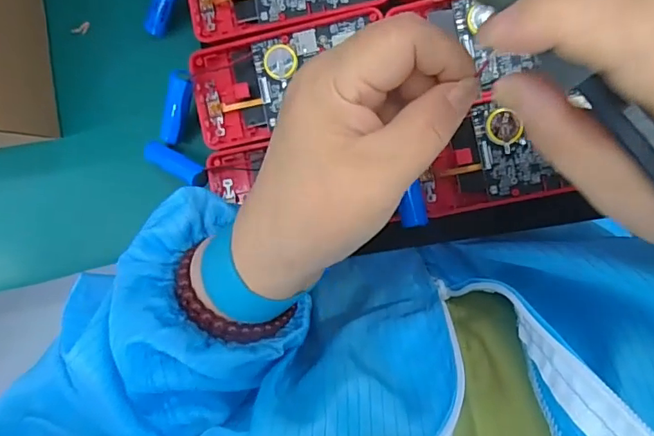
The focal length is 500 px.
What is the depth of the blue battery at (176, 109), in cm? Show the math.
Edge pixels: (184, 71), (170, 146)
Real size ≈ 4.8 cm
Size in the image = √((184 - 170)² + (146 - 71)²) = 76 px
Depth = focal length × real size / size in the image = 500 × 4.8 / 76 = 31.6 cm
